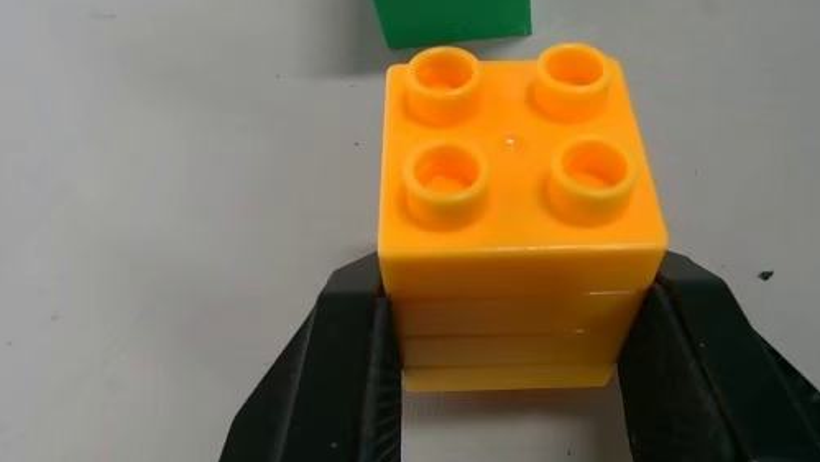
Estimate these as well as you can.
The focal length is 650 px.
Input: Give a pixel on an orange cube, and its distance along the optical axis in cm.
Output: x=520, y=217, 7.6 cm
